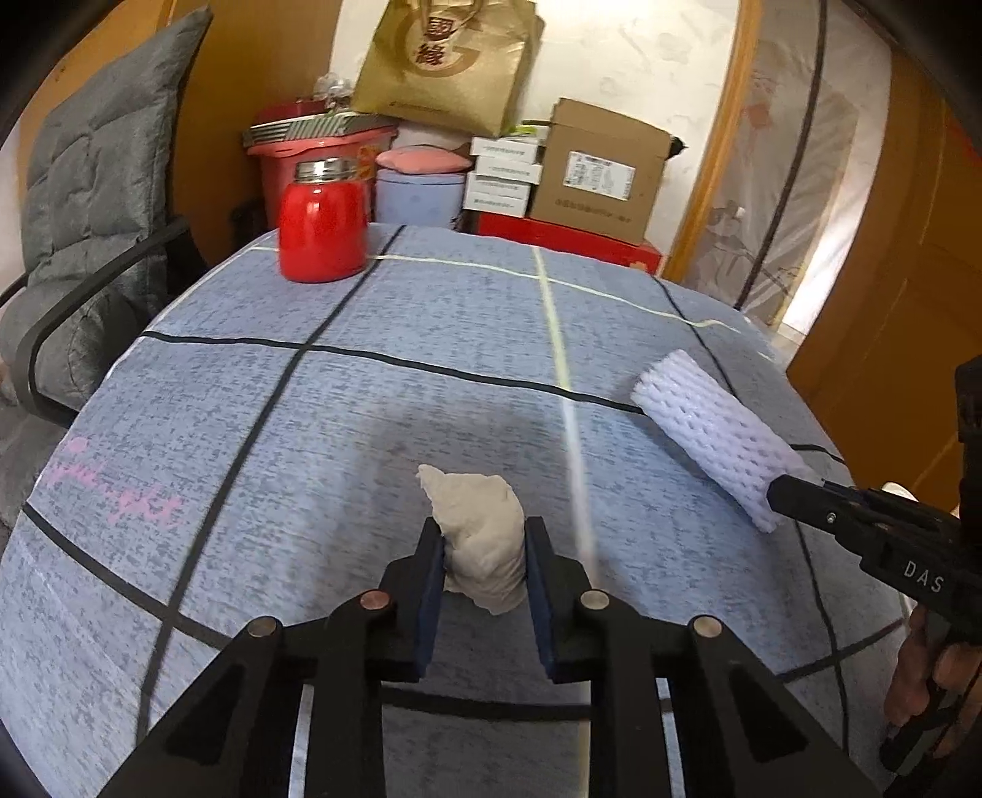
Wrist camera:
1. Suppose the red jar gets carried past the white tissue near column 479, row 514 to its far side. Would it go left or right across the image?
right
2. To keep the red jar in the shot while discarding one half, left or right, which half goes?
right
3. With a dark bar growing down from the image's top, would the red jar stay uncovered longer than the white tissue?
no
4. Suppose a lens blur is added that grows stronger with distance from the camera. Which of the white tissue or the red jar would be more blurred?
the red jar
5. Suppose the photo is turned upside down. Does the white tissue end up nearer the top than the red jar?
yes
